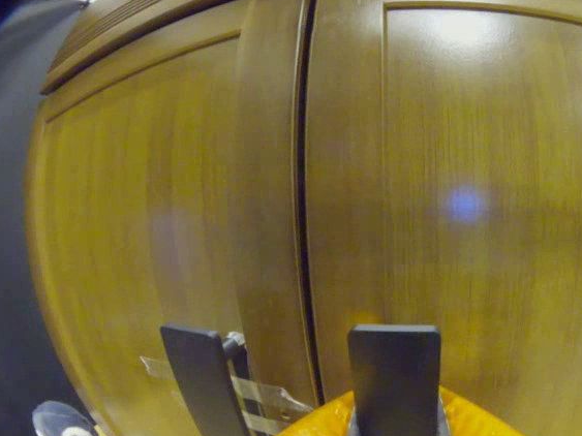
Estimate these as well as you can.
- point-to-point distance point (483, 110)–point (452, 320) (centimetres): 10
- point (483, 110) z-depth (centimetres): 11
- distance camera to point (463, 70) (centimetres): 11
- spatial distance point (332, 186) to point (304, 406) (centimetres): 11
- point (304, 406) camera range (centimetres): 13
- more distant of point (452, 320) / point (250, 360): point (250, 360)
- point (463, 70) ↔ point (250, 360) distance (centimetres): 17
